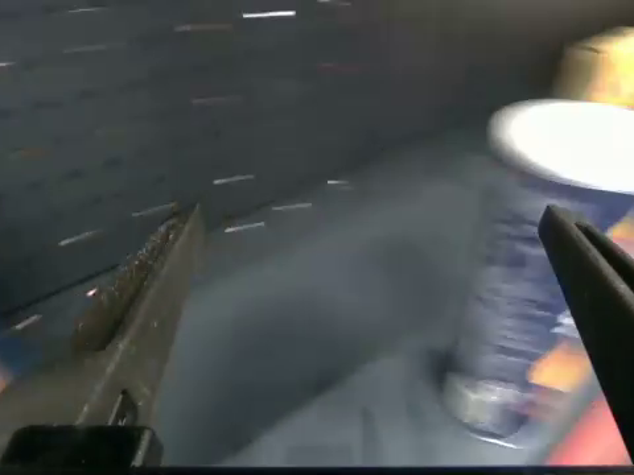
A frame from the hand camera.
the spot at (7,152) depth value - 23.2 cm
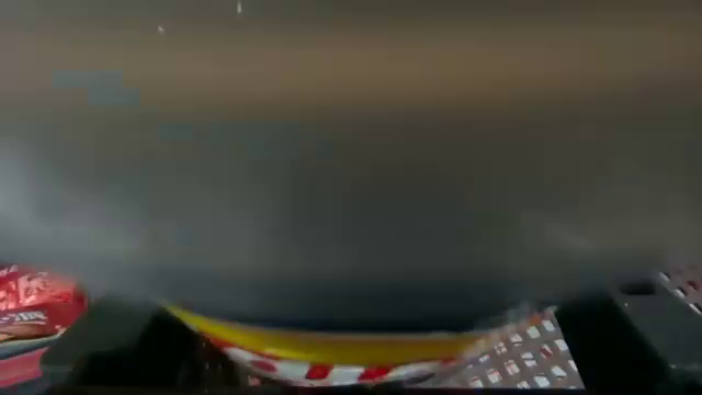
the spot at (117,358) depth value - 6.4 cm
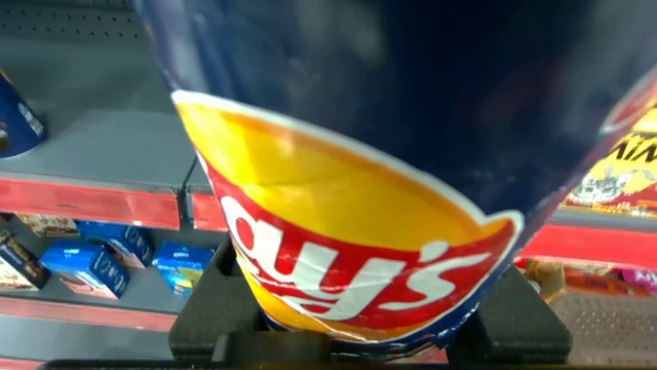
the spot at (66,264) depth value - 58.4 cm
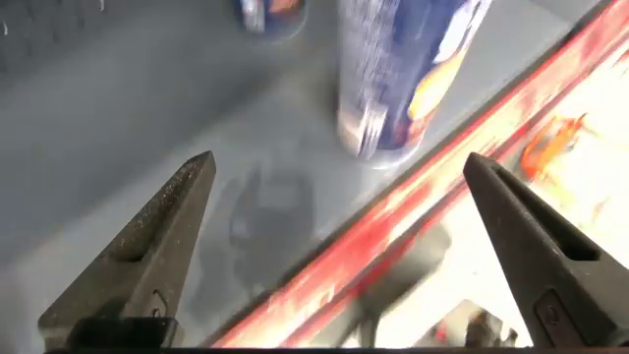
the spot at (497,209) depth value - 10.0 cm
